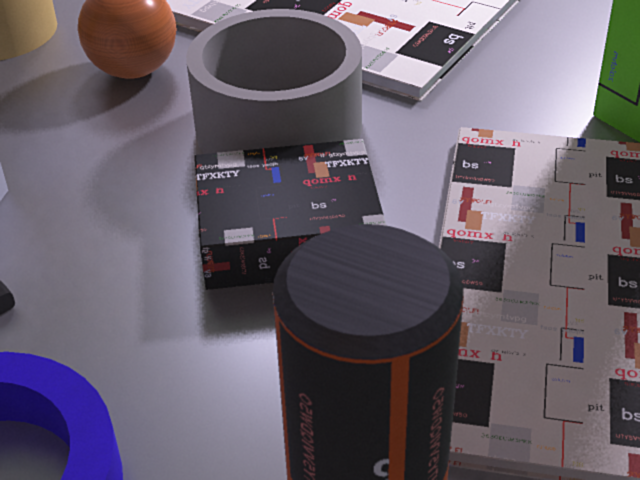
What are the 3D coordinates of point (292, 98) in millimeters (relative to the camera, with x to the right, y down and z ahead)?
(-14, -70, 510)

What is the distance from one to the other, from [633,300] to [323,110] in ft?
0.583

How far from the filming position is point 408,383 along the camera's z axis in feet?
0.911

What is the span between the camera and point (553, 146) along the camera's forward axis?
21.23 inches

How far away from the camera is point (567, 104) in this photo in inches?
23.03

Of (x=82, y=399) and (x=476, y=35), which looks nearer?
(x=82, y=399)

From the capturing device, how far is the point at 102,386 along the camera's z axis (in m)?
0.435

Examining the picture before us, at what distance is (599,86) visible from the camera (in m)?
0.562

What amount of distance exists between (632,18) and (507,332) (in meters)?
0.190

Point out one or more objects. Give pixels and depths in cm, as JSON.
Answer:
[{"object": "box", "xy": [277, 205], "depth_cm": 48.0}]

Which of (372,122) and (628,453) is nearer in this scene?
(628,453)

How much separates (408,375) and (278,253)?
0.199m

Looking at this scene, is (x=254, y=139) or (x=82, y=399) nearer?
(x=82, y=399)

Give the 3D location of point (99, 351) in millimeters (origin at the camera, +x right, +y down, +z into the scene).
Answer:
(-96, 49, 450)

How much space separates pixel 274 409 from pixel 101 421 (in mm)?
72

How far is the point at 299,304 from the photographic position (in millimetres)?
278

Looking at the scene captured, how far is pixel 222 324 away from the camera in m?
0.461

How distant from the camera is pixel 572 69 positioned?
61.3cm
